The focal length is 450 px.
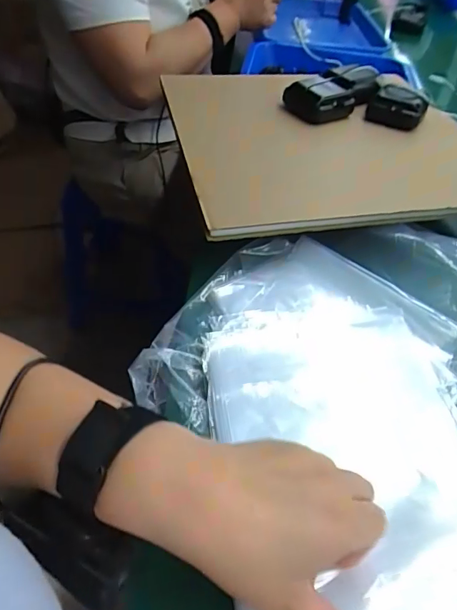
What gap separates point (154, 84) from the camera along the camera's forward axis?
2.457 feet

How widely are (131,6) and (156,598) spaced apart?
0.768 metres

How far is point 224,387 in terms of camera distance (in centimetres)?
33.2

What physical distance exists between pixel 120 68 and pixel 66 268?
79.1 cm

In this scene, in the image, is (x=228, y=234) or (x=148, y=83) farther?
(x=148, y=83)

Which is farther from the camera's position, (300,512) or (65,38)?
(65,38)

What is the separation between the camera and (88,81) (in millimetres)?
778

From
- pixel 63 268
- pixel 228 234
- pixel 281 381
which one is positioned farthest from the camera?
pixel 63 268

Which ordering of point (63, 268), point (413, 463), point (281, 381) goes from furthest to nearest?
point (63, 268) → point (281, 381) → point (413, 463)

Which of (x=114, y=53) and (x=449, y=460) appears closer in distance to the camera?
(x=449, y=460)

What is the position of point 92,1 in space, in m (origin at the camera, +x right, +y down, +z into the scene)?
(-0.202, -0.451, 0.671)

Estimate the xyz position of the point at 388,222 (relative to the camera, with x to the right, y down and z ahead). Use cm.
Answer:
(15.7, -8.1, 44.4)

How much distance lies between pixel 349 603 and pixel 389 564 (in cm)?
3.2

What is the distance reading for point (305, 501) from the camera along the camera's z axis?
220mm

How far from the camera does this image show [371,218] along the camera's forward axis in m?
0.437

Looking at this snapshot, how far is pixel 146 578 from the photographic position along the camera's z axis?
0.270m

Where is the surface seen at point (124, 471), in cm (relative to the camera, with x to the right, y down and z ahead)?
(-5.0, 8.0, 21.9)

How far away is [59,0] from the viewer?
66.6cm

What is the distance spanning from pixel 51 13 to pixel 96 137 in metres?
0.235

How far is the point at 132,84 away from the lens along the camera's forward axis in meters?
0.748

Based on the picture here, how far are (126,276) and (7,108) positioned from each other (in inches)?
27.14

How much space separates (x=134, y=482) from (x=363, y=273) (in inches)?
11.53

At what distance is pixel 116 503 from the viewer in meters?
0.220
